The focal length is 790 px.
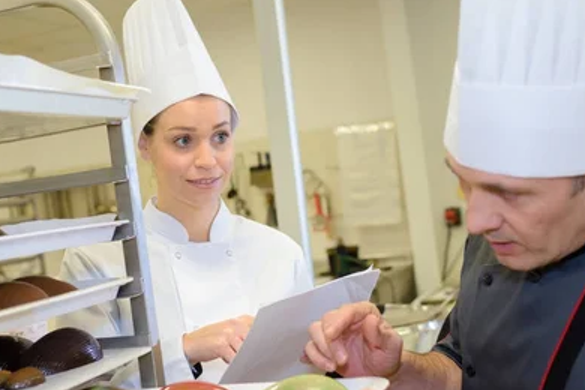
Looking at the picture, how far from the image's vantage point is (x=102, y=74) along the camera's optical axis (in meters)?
1.13

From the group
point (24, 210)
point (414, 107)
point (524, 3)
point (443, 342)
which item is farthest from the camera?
point (24, 210)

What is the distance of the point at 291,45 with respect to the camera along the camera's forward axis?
5.56 meters

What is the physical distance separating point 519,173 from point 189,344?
27.8 inches

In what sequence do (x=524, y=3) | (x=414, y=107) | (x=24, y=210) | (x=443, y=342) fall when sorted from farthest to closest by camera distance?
(x=24, y=210) → (x=414, y=107) → (x=443, y=342) → (x=524, y=3)

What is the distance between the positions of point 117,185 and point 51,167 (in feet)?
18.2

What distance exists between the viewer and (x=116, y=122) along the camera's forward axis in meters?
1.11

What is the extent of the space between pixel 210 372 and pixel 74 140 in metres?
4.96

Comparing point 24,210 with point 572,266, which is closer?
point 572,266

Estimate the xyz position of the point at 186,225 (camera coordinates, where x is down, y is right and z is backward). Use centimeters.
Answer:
(7, -24, -177)

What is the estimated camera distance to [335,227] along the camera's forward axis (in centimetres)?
554

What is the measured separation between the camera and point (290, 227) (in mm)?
2307

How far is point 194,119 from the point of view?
1683 mm

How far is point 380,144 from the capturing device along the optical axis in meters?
5.28

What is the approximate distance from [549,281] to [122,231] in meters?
0.66

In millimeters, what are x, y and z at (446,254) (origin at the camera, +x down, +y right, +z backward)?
(392, 1016, -5231)

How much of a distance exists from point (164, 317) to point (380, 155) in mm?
3764

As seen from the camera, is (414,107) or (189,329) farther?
(414,107)

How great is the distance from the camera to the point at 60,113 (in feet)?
2.97

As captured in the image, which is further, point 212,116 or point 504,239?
point 212,116

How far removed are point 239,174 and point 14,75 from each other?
474cm

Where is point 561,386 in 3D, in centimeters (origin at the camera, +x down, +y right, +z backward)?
(28, 39, -114)

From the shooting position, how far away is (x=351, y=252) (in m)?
5.29
